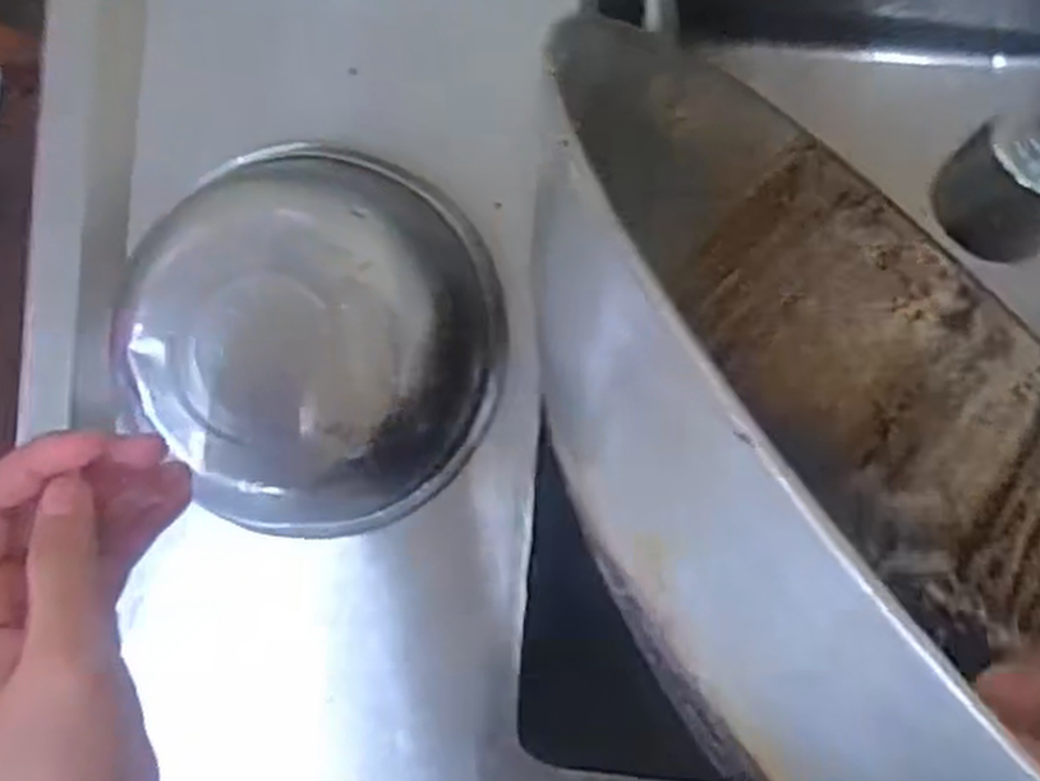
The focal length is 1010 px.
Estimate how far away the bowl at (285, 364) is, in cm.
48.6
